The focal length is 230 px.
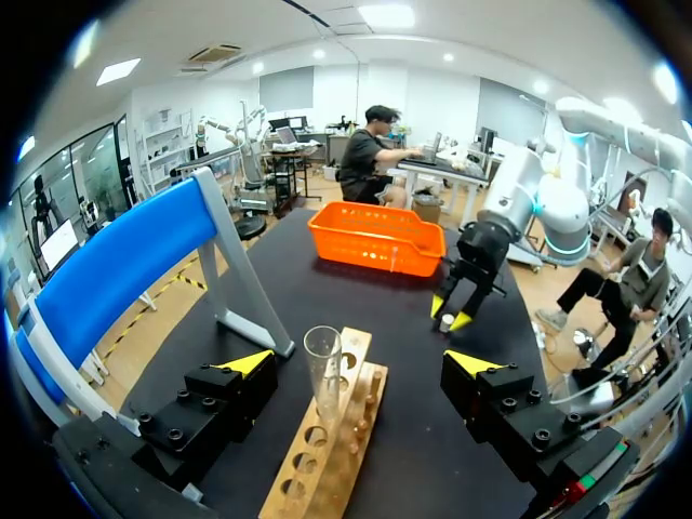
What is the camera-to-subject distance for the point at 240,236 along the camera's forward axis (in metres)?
1.41

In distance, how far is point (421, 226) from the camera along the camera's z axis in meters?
0.56

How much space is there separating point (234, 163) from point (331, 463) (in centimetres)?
461.2

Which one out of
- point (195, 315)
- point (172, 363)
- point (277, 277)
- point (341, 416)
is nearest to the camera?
point (341, 416)

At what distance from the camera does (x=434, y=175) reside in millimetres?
1501

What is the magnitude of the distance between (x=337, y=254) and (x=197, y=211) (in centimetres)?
34.3

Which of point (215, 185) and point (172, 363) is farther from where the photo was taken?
point (172, 363)

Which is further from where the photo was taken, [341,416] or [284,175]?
[284,175]

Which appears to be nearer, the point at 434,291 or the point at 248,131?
the point at 434,291

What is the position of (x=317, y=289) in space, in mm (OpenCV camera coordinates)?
(-78, 36, 446)

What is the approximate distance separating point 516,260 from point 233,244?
229.3 centimetres

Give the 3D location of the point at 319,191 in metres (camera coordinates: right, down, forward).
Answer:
(-0.531, -1.119, 3.097)

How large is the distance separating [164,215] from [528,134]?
6005 millimetres

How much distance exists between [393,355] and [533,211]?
354 mm

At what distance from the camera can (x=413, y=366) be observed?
1.053 ft

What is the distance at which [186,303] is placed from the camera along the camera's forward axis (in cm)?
136.9

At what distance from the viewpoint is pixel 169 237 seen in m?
0.16

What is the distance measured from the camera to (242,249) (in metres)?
0.24

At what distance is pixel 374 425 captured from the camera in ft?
0.81

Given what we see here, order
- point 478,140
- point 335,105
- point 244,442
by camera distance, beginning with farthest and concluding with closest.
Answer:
point 335,105 > point 478,140 > point 244,442

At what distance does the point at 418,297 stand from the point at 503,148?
518.7 centimetres

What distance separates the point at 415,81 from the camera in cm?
351.1

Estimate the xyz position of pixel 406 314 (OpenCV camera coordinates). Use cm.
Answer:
(8.8, 7.8, 40.5)
